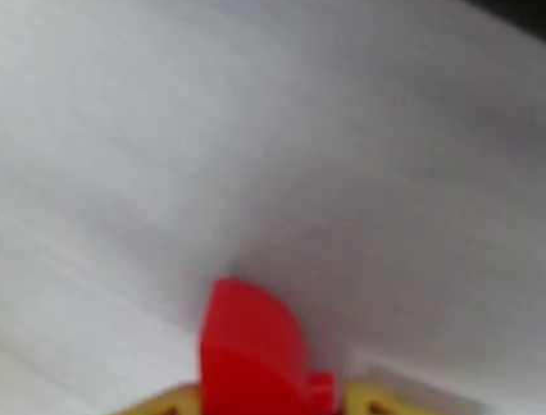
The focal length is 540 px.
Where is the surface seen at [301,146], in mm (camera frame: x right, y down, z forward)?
(6, -12, 107)

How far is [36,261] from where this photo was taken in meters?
0.120

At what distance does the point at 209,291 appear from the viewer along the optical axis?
0.115 meters

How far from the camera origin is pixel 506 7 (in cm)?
7.1

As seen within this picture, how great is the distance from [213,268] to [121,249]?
0.021 metres

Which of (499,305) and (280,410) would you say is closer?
(280,410)

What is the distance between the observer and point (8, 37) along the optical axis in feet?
0.358

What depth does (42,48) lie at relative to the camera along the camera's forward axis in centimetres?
10.9

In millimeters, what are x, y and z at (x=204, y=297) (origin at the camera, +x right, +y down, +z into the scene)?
(-15, 20, 116)

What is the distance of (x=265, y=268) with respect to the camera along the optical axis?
113 mm

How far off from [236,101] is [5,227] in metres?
0.065

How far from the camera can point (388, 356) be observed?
0.374ft

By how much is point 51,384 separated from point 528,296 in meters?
0.119

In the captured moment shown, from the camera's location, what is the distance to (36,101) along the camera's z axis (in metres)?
0.111

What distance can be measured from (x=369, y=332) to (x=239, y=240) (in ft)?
0.114

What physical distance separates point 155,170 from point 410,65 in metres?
0.057

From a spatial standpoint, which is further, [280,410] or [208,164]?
[208,164]

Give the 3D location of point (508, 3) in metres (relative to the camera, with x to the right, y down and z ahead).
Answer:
(0.035, -0.030, 0.070)

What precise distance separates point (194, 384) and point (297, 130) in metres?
0.053

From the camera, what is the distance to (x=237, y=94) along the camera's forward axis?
0.106 m
